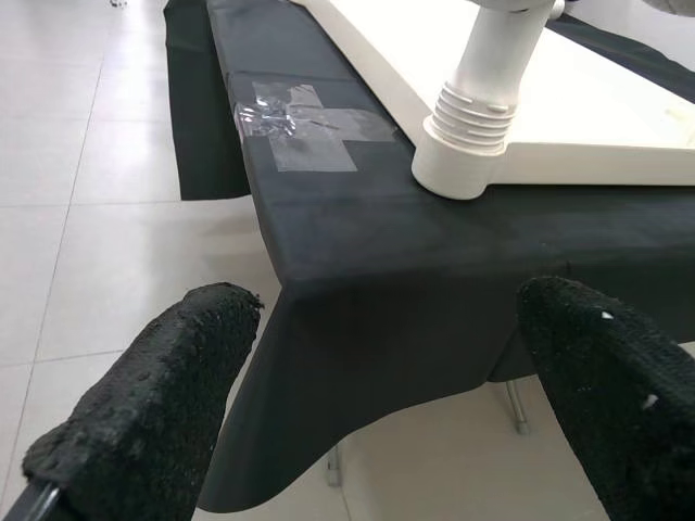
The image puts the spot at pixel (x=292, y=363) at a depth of 23.3cm.
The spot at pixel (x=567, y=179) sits 29.4cm from the camera.
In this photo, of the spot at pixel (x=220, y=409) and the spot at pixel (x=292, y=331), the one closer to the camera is the spot at pixel (x=220, y=409).
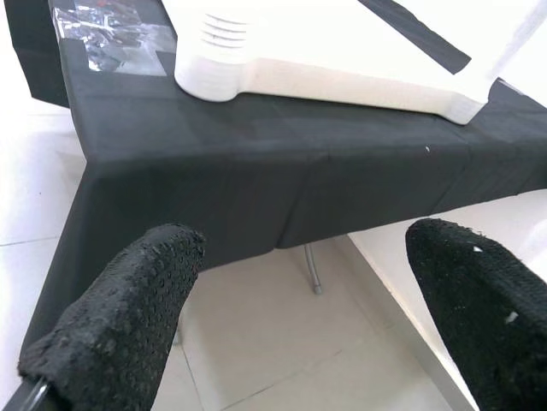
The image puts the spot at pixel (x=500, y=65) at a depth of 41.4cm.
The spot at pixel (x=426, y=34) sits 80.2cm from the camera.
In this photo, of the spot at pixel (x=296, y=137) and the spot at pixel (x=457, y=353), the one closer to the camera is the spot at pixel (x=457, y=353).
